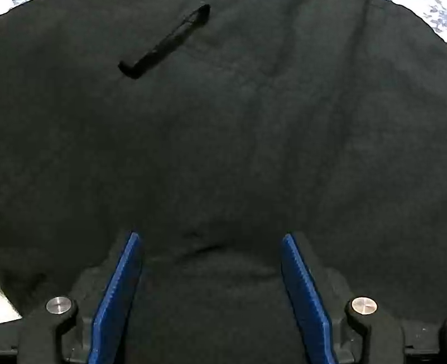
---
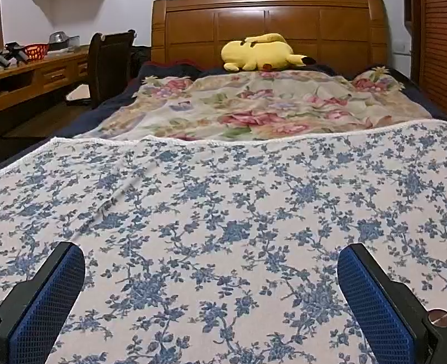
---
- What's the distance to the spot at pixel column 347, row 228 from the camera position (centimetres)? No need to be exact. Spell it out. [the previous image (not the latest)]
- Sixteen centimetres
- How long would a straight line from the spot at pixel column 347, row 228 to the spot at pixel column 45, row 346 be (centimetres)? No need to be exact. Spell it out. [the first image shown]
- Thirteen centimetres
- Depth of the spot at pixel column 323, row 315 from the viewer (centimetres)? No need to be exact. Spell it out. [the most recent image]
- Thirty-three centimetres
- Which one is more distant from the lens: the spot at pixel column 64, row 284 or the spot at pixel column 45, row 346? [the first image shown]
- The spot at pixel column 64, row 284
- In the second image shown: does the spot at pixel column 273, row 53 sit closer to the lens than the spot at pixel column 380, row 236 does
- No
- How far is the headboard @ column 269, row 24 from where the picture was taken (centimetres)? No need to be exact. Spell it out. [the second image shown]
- One hundred eighty-seven centimetres
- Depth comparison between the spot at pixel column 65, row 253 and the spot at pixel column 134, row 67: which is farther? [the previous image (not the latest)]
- The spot at pixel column 134, row 67
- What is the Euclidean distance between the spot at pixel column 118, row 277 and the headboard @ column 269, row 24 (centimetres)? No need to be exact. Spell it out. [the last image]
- One hundred eighty-two centimetres
